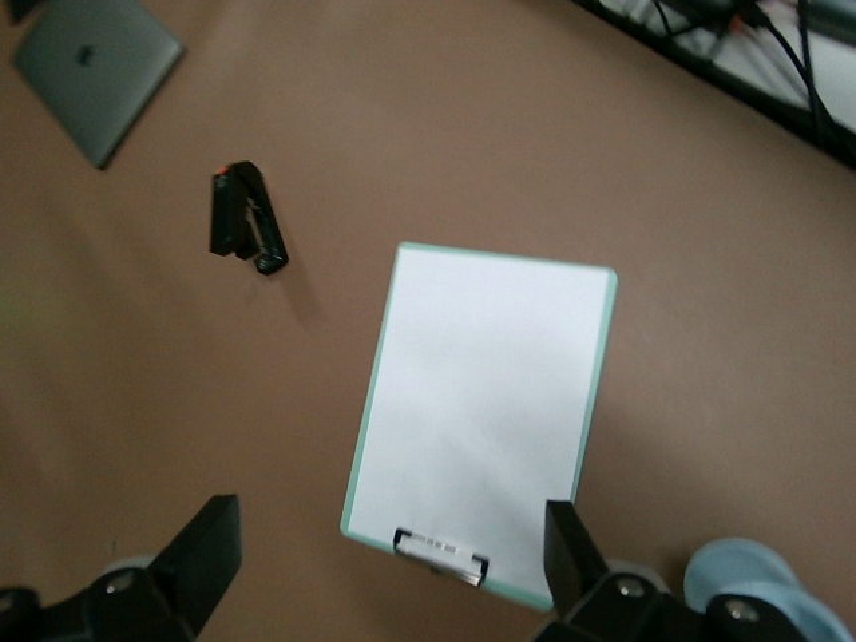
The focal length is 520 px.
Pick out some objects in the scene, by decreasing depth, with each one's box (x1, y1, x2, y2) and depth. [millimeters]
- gray laptop: [15, 0, 183, 169], 751 mm
- black stapler: [210, 160, 289, 276], 556 mm
- clipboard with white paper: [341, 243, 617, 610], 498 mm
- light blue cup: [685, 538, 853, 642], 366 mm

